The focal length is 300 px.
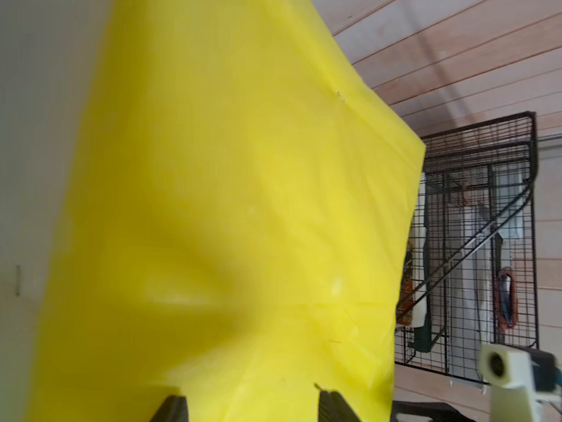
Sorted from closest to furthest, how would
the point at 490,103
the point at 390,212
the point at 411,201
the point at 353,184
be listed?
the point at 353,184, the point at 390,212, the point at 411,201, the point at 490,103

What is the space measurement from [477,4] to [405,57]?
90 millimetres

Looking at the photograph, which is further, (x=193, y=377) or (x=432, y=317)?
(x=432, y=317)

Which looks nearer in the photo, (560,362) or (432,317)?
(432,317)

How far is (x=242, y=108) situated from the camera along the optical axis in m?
0.11

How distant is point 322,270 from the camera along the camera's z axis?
0.496 ft

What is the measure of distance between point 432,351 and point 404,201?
369 millimetres

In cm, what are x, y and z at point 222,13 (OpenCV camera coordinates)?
(-2.1, -6.2, 10.4)

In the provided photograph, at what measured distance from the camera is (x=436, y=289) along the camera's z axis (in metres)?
0.48

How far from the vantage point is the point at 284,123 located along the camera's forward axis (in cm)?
12.9

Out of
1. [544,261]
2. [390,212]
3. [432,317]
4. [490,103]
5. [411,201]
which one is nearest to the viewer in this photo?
[390,212]

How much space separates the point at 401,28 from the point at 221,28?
1.198 feet

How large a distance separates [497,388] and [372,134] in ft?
0.86

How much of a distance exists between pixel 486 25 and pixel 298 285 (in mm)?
418

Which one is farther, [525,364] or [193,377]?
[525,364]

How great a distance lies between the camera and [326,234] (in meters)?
0.15

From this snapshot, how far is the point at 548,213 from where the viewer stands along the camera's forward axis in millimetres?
639

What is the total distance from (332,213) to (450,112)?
522 mm

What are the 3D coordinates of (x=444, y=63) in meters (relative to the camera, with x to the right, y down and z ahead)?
(0.225, -0.191, 0.454)

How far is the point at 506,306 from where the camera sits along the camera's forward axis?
43.8cm

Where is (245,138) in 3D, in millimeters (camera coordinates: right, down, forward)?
(-14, -25, 113)

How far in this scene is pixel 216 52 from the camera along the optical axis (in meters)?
0.10

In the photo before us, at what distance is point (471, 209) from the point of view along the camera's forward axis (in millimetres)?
464
